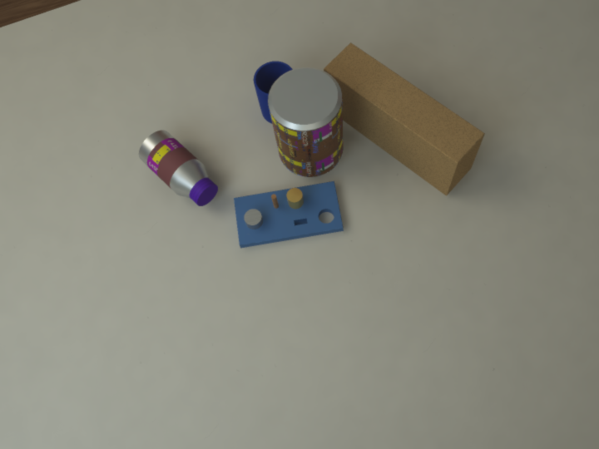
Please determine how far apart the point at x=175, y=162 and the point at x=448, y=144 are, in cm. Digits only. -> 29
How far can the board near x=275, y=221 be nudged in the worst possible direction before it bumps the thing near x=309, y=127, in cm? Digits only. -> 1
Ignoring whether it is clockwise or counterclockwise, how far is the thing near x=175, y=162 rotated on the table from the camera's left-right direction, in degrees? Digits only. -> 45
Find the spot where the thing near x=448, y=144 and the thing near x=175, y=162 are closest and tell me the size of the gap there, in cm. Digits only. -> 16
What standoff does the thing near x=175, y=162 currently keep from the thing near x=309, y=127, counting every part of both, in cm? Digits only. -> 8
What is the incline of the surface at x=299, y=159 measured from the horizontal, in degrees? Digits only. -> 90
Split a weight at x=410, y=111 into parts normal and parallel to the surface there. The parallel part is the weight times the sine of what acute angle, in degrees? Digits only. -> 0
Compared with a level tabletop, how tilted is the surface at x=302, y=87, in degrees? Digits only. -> 0
